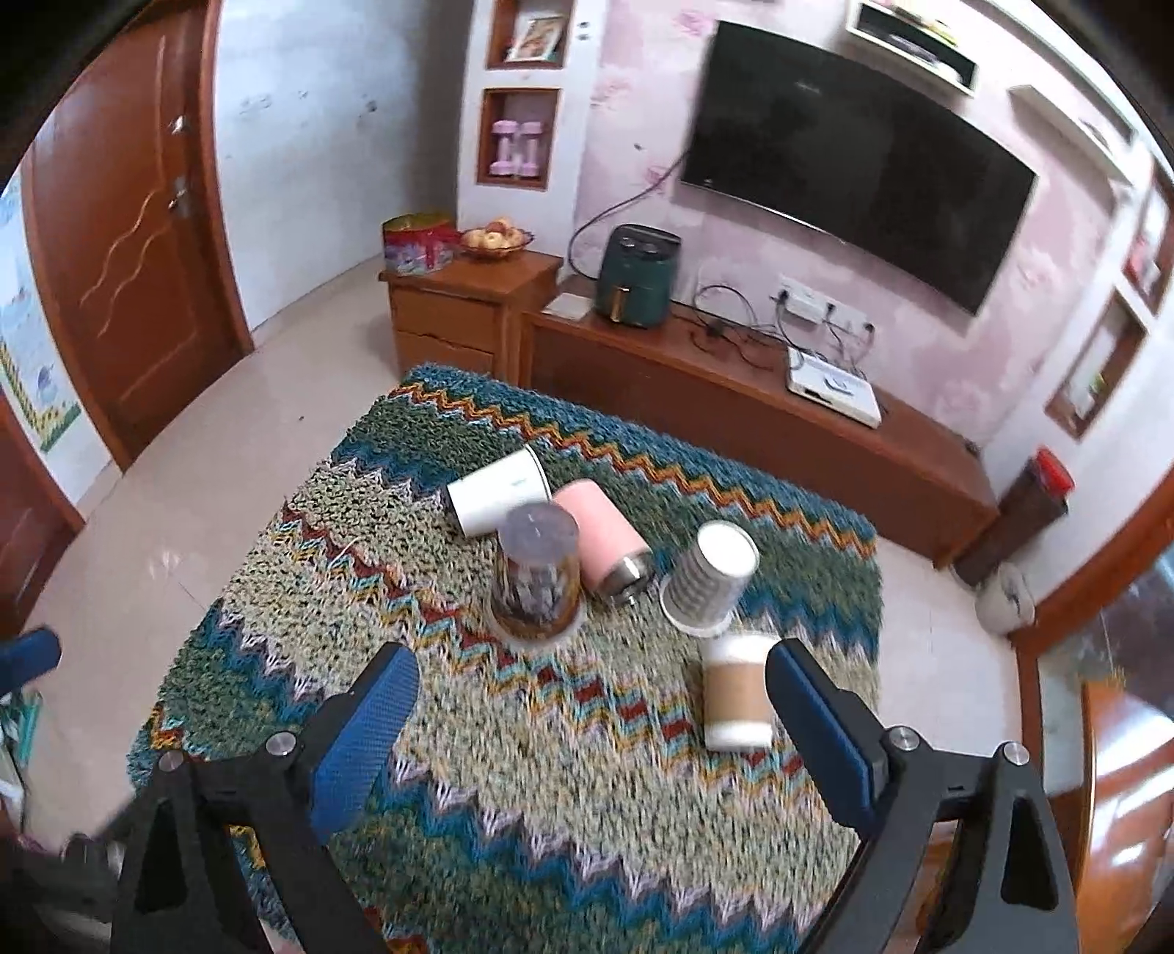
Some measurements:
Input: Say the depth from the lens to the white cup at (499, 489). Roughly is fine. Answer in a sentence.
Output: The distance between the lens and the white cup at (499, 489) is 0.39 meters.
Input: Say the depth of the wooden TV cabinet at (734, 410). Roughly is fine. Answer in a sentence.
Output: The distance between the lens and the wooden TV cabinet at (734, 410) is 1.26 meters.
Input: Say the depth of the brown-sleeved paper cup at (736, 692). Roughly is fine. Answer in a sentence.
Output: The distance between the lens and the brown-sleeved paper cup at (736, 692) is 0.30 meters.
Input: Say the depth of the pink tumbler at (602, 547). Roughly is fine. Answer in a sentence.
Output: The distance between the lens and the pink tumbler at (602, 547) is 0.37 meters.
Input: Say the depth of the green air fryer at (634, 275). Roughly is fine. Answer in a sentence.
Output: The distance between the lens and the green air fryer at (634, 275) is 1.15 meters.
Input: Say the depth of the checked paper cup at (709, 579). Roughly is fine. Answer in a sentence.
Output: The distance between the lens and the checked paper cup at (709, 579) is 0.35 meters.
